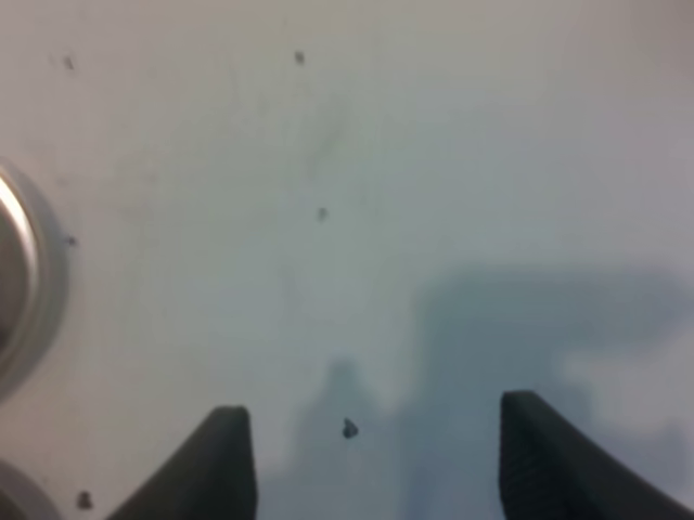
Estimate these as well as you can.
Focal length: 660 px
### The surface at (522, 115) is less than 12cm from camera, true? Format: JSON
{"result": false}

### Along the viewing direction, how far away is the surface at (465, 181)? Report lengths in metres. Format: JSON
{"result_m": 0.266}

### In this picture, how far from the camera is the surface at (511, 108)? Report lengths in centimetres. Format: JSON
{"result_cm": 27.4}

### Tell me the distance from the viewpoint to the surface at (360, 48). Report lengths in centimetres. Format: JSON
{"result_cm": 25.8}

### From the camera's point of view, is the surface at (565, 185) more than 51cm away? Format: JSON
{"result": false}

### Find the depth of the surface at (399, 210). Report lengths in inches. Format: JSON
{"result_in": 10.1}

